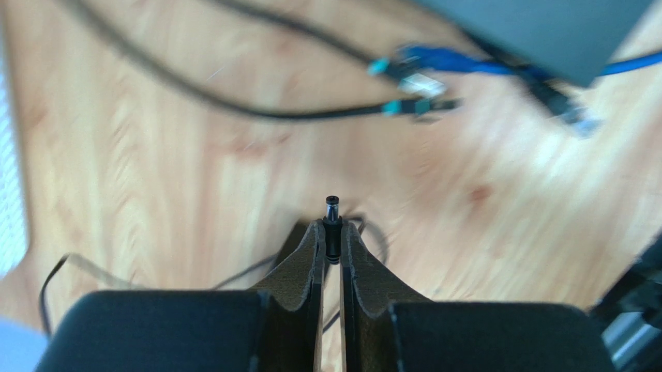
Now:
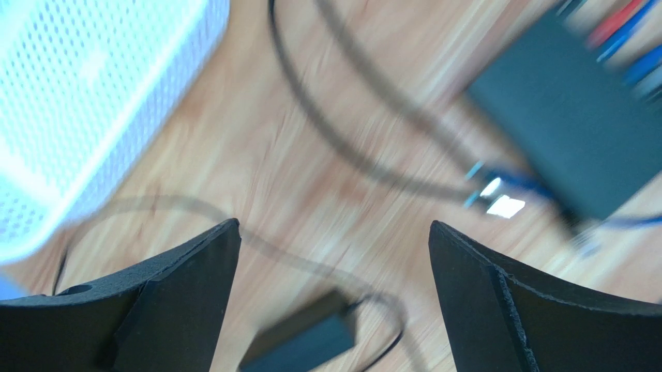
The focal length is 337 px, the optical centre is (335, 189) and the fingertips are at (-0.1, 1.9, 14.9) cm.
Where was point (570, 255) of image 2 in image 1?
[565, 134]
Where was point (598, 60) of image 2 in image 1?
out of view
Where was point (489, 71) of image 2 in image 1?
out of view
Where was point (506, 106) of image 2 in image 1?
out of view
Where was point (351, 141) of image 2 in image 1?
[218, 83]
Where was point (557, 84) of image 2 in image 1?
out of view
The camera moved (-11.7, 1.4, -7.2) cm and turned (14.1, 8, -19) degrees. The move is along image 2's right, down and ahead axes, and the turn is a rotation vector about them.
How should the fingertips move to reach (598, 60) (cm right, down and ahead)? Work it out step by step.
Match in image 1: out of view, so can't triangulate
Depth ≈ 25.4 cm
Right of the camera ≈ 20.1 cm
Down from the camera ≈ -9.9 cm
Offset = (right, down, depth) - fingertips = (20.1, -9.9, 25.4) - (-0.1, 1.9, 14.9) = (20.2, -11.8, 10.5) cm
Between the fingers? no
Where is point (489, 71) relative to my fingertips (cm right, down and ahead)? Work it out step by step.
Match in image 1: out of view, so can't triangulate
Depth ≈ 26.3 cm
Right of the camera = (x - centre x) × depth / focal length = (489 - 335) × 26.3 / 337 = 12.0 cm
Down from the camera = (y - centre y) × depth / focal length = (71 - 189) × 26.3 / 337 = -9.2 cm
Offset = (right, down, depth) - fingertips = (12.0, -9.2, 26.3) - (-0.1, 1.9, 14.9) = (12.1, -11.1, 11.4) cm
Between the fingers? no
